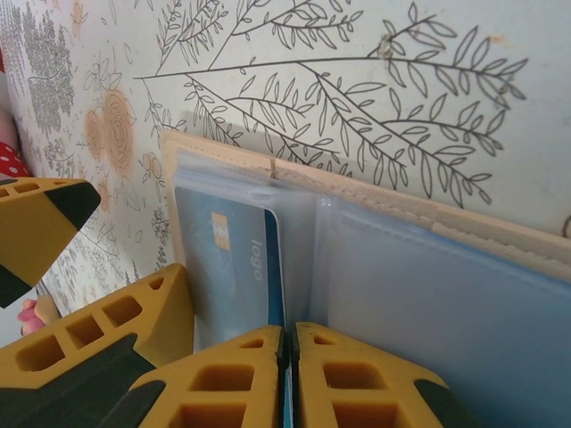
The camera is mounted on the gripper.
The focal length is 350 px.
**Question:** Which is closer to the camera if you compare the surface at column 195, row 284 and the surface at column 151, row 249?
a: the surface at column 151, row 249
b: the surface at column 195, row 284
**Answer:** b

**Question:** What's the depth to the surface at column 427, row 302?
a: 3.2cm
b: 7.1cm
**Answer:** b

**Question:** Which one is closer to the lens, the surface at column 51, row 240 or the surface at column 188, row 290, in this image?
a: the surface at column 51, row 240
b: the surface at column 188, row 290
**Answer:** b

**Question:** Which is the more faraway one, the surface at column 195, row 317 or the surface at column 305, row 45?
a: the surface at column 305, row 45
b: the surface at column 195, row 317
**Answer:** b

**Question:** How much is the distance from the surface at column 305, row 45 to the surface at column 51, row 240?
a: 17.3cm
b: 10.1cm
**Answer:** a

**Question:** dist the surface at column 427, row 302 to the surface at column 188, row 290?
a: 5.9cm
b: 9.2cm
c: 14.6cm
**Answer:** b

